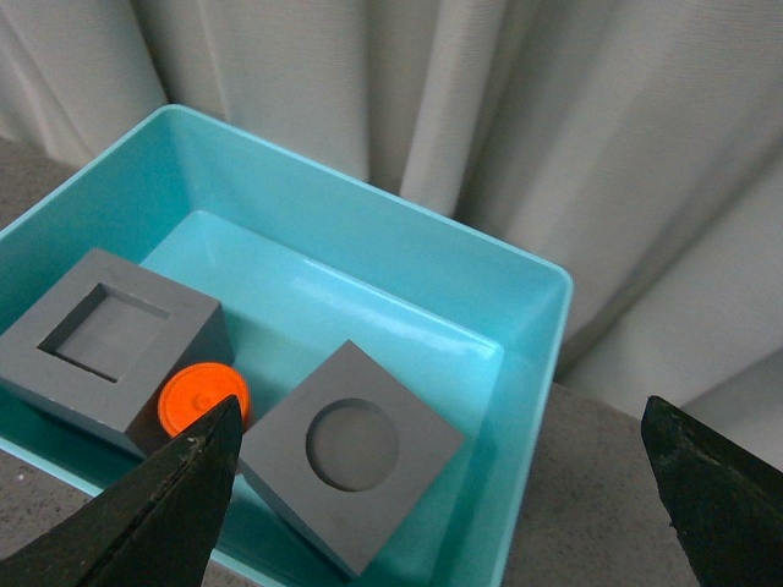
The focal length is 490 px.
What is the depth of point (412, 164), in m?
0.308
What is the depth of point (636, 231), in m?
0.295
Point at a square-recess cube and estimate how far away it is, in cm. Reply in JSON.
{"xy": [91, 355], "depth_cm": 27.3}
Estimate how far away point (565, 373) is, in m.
0.434
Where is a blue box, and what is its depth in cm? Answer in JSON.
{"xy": [316, 259], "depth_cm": 41.1}
